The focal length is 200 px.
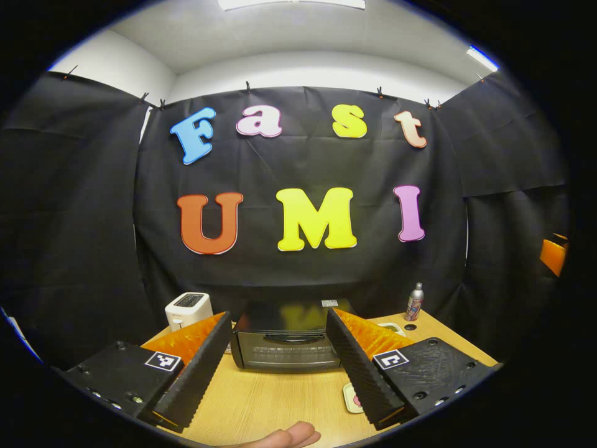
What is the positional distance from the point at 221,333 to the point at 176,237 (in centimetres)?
79.5

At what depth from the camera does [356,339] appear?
95 millimetres

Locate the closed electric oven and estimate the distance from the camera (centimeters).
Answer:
(285, 348), 39.3 centimeters

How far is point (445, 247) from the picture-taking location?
2.517ft

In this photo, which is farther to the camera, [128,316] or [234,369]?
[128,316]

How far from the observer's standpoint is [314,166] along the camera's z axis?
32.91 inches

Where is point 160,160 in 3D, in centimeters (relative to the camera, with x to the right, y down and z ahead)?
(-65.1, -35.1, 73.6)

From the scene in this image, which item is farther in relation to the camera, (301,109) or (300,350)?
(301,109)

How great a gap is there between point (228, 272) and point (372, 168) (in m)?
0.833

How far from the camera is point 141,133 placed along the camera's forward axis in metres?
0.689

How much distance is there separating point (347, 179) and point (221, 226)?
1.960 ft

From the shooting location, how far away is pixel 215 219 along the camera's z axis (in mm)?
776

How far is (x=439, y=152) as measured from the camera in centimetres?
83.0

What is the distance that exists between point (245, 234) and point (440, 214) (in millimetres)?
926

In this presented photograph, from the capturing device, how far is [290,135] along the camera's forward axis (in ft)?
2.729

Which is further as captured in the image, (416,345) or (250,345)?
(250,345)

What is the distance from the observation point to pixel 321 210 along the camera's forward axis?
826 mm

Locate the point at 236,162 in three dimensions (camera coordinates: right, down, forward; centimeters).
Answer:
(-26.7, -30.9, 79.8)
